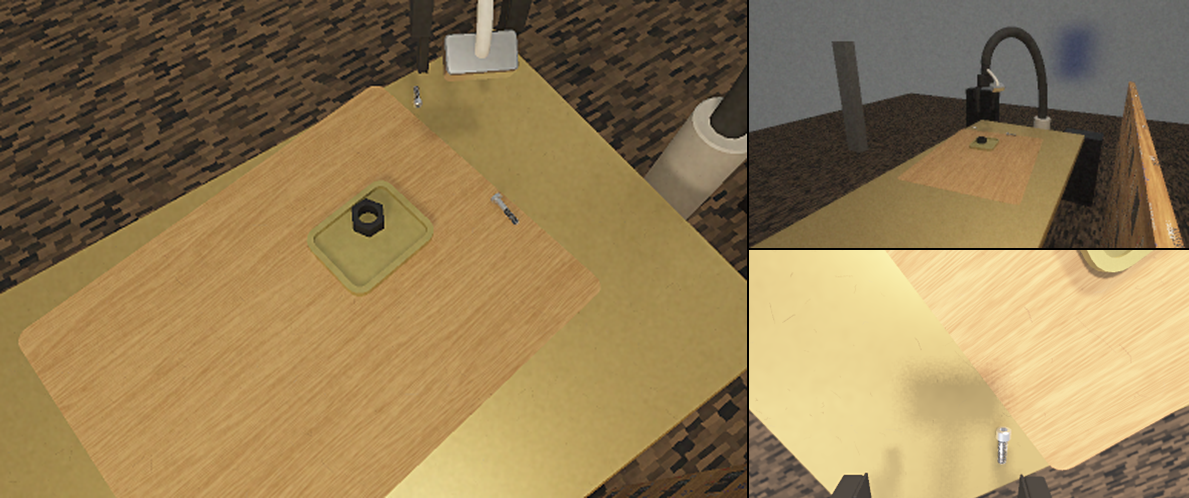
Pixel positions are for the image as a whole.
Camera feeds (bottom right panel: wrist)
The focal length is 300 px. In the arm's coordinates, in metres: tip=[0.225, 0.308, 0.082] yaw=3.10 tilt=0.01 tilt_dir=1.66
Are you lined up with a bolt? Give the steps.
Bolt: at (1002, 443)
Spot straight below the gripper: (952, 411)
Offset right in the image ≈ 0.042 m
Offset up in the image ≈ -0.025 m
Image right, in the arm's axes = (cos(yaw), sin(yaw)) = (cos(3.10), sin(3.10)) = (-0.999, 0.042)
Image up, in the arm's axes = (-sin(yaw), cos(yaw)) = (-0.042, -0.999)
Move = offset right × image right + offset up × image up = 0.042 × (-0.999, 0.042) + (-0.025) × (-0.042, -0.999) = (-0.041, 0.027) m
New position = tip + move = (0.225, 0.308) + (-0.041, 0.027) = (0.184, 0.335) m
Distance to move = √((-0.041)² + 0.027²) = 0.049 m
Lined up (within 0.02 m)? 0.049 ≥ 0.02, so no
